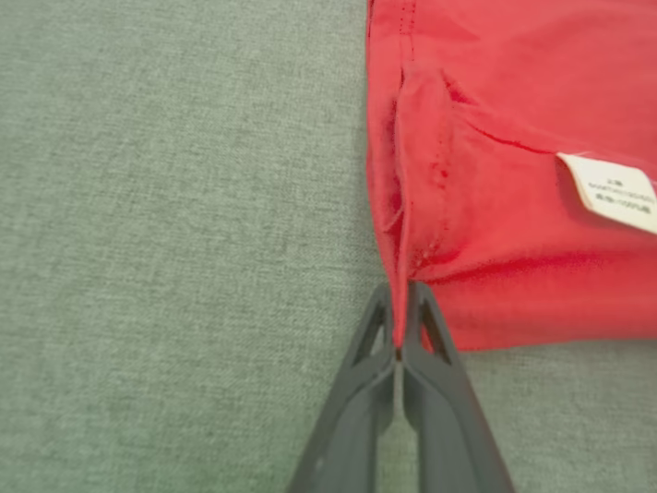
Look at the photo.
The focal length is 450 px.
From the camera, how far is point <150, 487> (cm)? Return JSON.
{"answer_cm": 10.5}
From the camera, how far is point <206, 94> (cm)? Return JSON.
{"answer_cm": 17.1}
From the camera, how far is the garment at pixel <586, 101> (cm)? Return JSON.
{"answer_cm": 18.6}
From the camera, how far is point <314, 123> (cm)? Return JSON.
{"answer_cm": 16.6}
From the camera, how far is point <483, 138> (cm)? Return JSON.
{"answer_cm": 16.2}
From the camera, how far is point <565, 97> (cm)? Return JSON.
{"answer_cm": 18.6}
